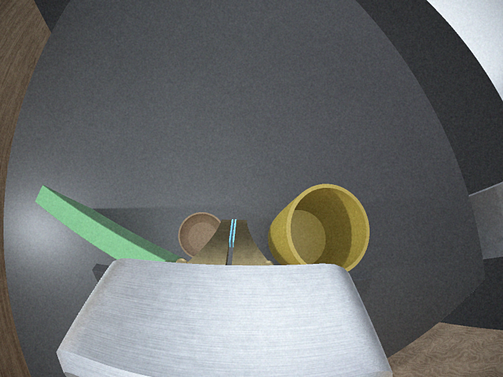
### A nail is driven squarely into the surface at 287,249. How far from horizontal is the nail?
Approximately 1 degree

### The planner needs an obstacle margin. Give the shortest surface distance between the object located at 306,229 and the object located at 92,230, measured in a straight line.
Approximately 125 mm

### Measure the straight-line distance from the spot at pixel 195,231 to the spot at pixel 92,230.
Approximately 166 mm

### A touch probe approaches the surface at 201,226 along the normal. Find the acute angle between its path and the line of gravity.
Approximately 1 degree

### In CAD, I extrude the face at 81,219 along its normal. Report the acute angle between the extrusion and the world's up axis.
Approximately 0 degrees

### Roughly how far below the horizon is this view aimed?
Approximately 72 degrees

